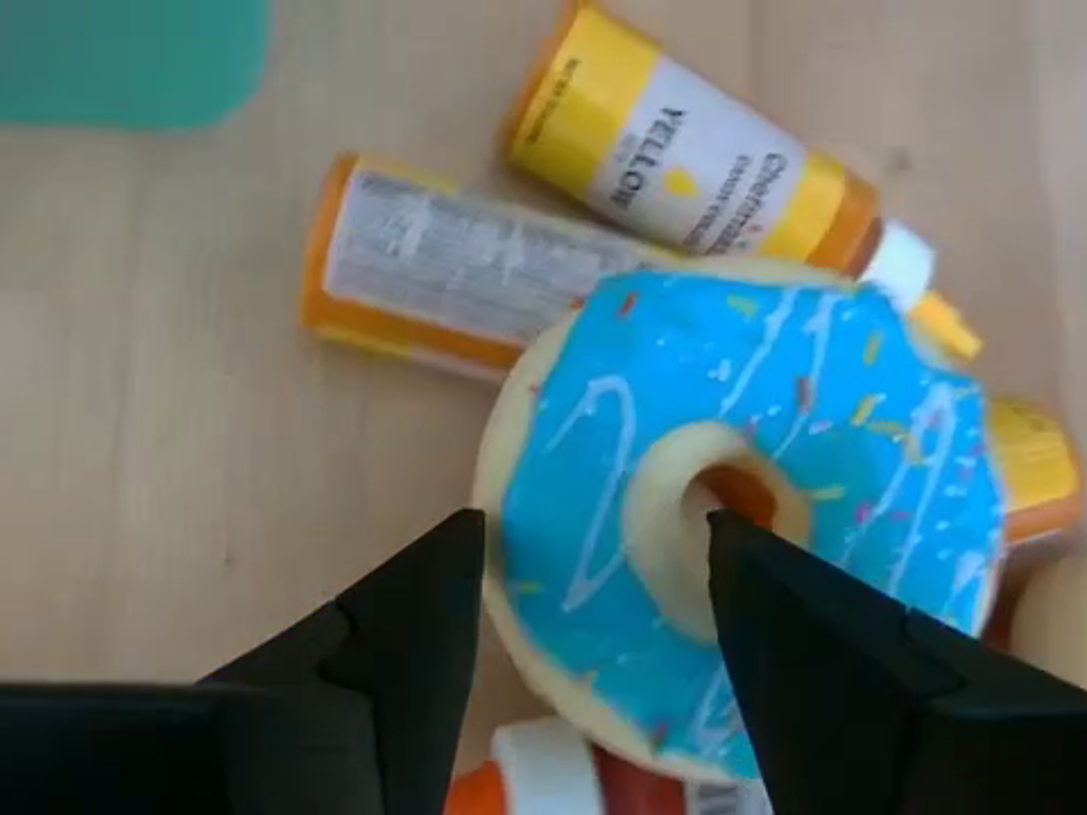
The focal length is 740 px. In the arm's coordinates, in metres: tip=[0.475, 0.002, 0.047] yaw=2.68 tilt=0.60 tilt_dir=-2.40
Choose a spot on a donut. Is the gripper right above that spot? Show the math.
Donut: pixel (732, 392)
Where the gripper would land: (592, 542)
Error right in the image: about 0.017 m
Error up in the image: about 0.021 m
Image right, in the arm's axes = (cos(yaw), sin(yaw)) = (cos(2.68), sin(2.68)) = (-0.895, 0.445)
Image up, in the arm's axes = (-sin(yaw), cos(yaw)) = (-0.445, -0.895)
Move = error right * image right + error up * image up = 0.017 * (-0.895, 0.445) + 0.021 * (-0.445, -0.895) = (-0.025, -0.011) m
New position = tip + move = (0.475, 0.002) + (-0.025, -0.011) = (0.450, -0.009) m
Distance to move = sqrt((-0.025)^2 + (-0.011)^2) = 0.027 m
Lined up (within 0.02 m)? 0.027 >= 0.02, so no
